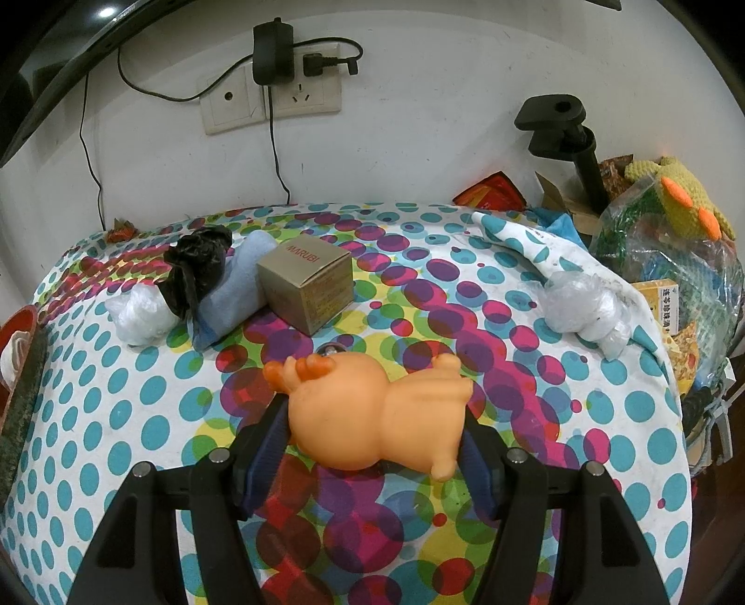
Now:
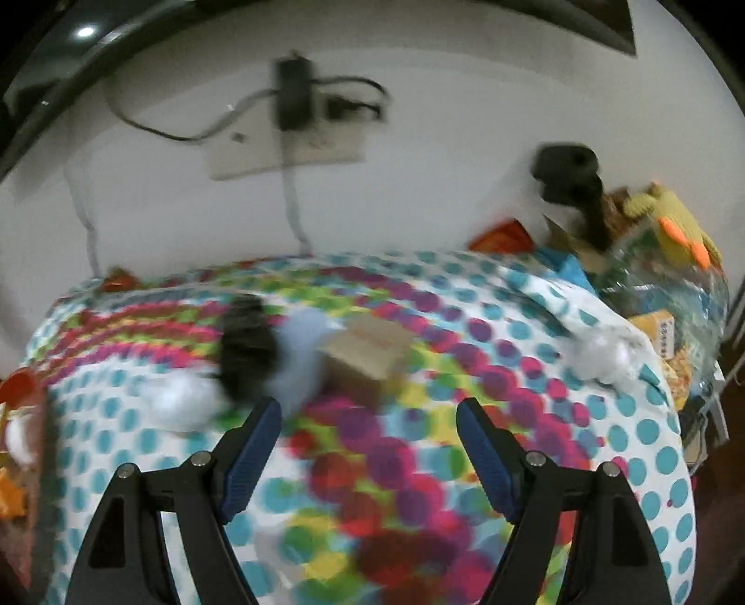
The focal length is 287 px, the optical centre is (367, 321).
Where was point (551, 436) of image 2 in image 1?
[512, 389]
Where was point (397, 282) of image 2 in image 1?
[369, 226]
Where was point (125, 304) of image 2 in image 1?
[123, 250]
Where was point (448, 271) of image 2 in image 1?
[425, 219]
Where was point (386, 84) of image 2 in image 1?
[363, 42]
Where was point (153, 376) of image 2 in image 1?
hidden
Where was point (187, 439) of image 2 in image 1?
[143, 354]
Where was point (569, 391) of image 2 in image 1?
[541, 342]
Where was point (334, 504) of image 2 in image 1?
[242, 418]
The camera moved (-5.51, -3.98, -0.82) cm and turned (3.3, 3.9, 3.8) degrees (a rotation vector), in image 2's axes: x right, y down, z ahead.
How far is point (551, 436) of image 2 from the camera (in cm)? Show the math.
Same point in image 1: (512, 389)
Lens distortion: too large to triangulate
Depth ≈ 15.9 cm
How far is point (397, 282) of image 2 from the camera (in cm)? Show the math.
Same point in image 1: (369, 226)
Lens distortion: small
Without the rotation = (369, 226) rotated by (-3.3, -3.9, -3.8) degrees = (344, 245)
Parallax in x = 344 - 397 = -53 px
Pixels from centre = 344 - 367 = -23 px
Depth = (focal length · move right - pixels from centre · move ahead) / parallax = (287 · (-5.51) - (-23) · (-0.82)) / (-53) = (-1581.37 - 18.86) / (-53) = -1600.23 / (-53) = 30.2 cm
